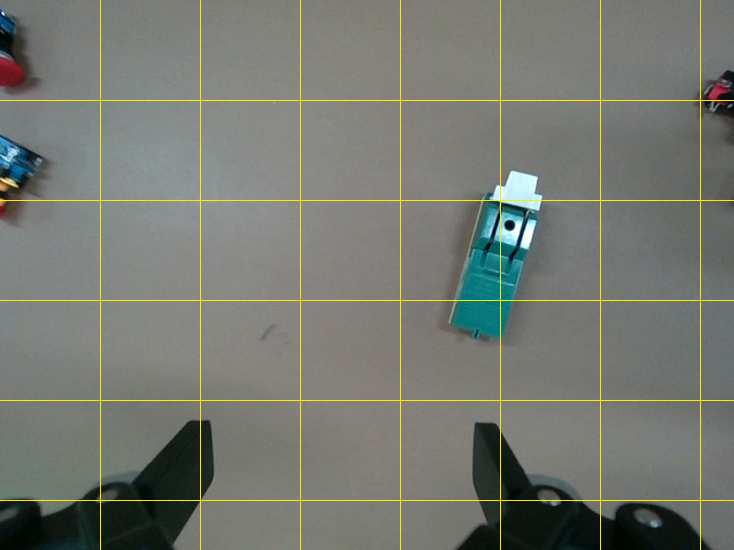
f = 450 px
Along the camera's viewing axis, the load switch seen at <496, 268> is 14.5 inches out.
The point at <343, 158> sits 16.5 inches from the camera.
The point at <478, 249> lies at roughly 14.6 inches from the camera.
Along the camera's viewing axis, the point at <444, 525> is 15.4 inches out.
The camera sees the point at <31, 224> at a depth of 17.1 inches.
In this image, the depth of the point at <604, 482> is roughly 15.1 inches.
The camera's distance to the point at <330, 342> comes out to 16.1 inches.
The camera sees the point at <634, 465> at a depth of 15.1 inches.
